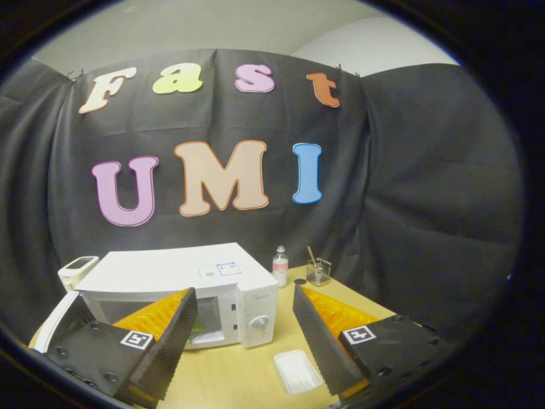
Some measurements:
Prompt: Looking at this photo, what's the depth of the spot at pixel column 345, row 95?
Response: 883 mm

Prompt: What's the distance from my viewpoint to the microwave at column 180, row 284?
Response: 303 mm

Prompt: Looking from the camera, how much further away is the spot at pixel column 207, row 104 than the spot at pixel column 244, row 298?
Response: 324 mm

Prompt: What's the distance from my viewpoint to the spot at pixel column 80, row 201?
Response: 474 mm

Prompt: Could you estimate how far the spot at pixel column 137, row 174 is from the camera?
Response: 568 mm

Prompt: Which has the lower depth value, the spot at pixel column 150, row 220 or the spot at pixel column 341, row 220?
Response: The spot at pixel column 150, row 220

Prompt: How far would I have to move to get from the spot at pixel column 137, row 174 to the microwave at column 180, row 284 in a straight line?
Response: 519 mm

